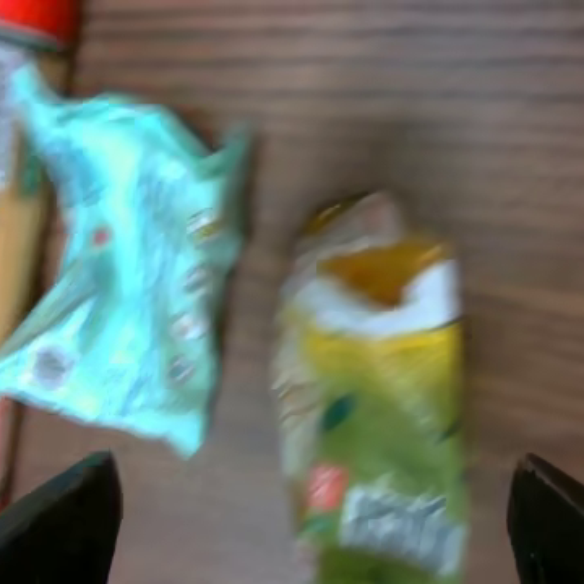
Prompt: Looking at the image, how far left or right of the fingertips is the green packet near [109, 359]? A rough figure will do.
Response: 7 cm left

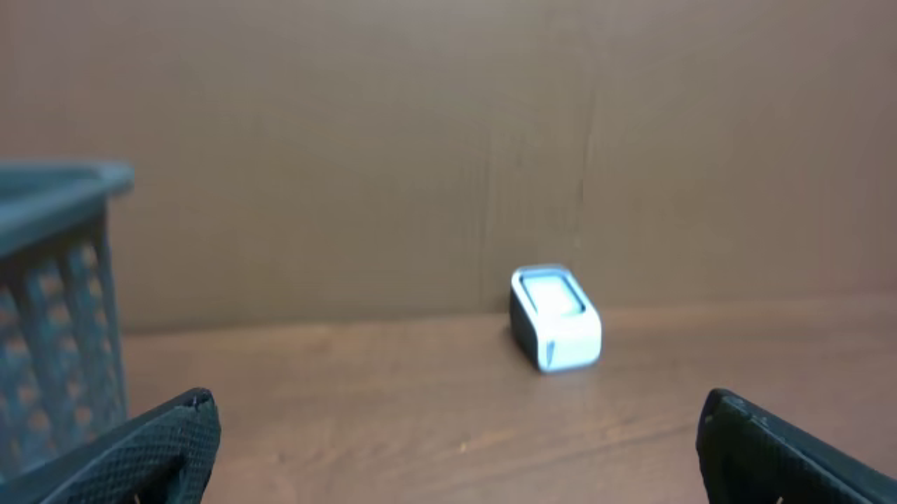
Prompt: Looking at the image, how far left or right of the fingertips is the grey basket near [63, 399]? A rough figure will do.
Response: 22 cm left

